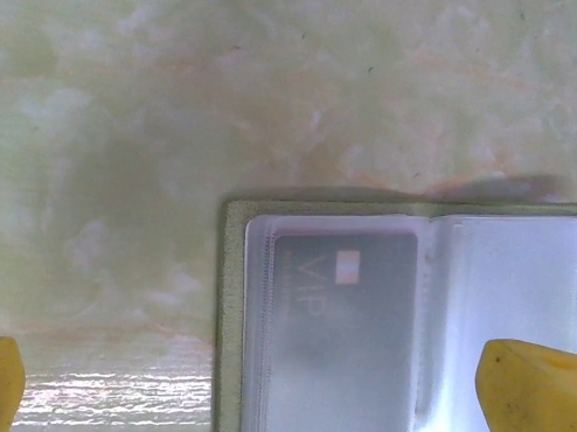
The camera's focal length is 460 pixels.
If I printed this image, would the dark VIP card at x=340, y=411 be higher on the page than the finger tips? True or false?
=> False.
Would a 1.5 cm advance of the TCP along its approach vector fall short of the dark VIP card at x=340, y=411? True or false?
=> true
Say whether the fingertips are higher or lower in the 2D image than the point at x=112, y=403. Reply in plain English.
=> In the 2D image, the fingertips appear higher than the point at x=112, y=403.
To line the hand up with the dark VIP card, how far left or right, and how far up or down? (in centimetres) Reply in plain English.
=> For a straight-on approach to the dark VIP card, shift the end effector 3.2 cm right and 7.0 cm down.
